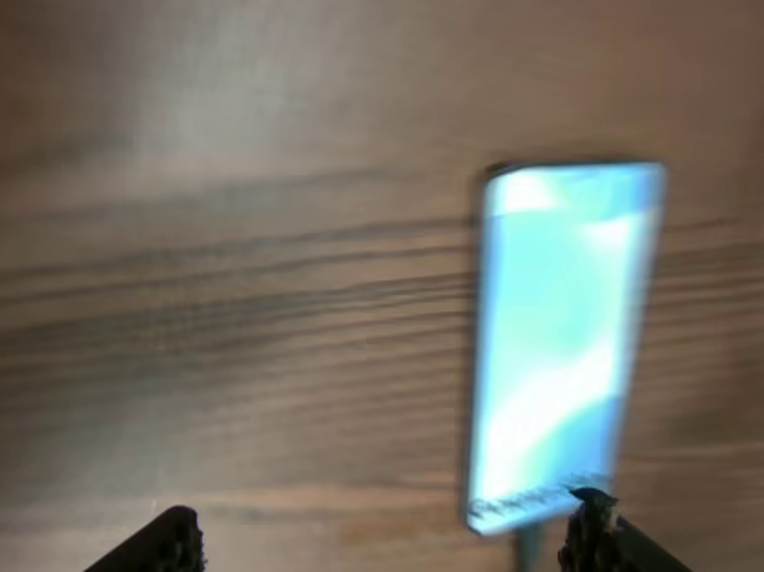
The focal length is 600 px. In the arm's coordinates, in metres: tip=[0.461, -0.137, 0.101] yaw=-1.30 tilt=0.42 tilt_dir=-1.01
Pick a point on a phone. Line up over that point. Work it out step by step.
Phone: pixel (571, 219)
Where the gripper would land: (230, 326)
Offset right in the picture ≈ 0.126 m
Offset up in the picture ≈ 0.028 m
Picture right, in the arm's axes = (cos(yaw), sin(yaw)) = (cos(-1.30), sin(-1.30)) = (0.267, -0.964)
Picture up, in the arm's axes = (-sin(yaw), cos(yaw)) = (0.964, 0.267)
Move = offset right × picture right + offset up × picture up = 0.126 × (0.267, -0.964) + 0.028 × (0.964, 0.267) = (0.061, -0.114) m
Goal = tip + move = (0.461, -0.137) + (0.061, -0.114) = (0.522, -0.251) m
Length of the move = √(0.061² + (-0.114)²) = 0.129 m
Lined up already (within 0.02 m)? 0.129 ≥ 0.02, so no
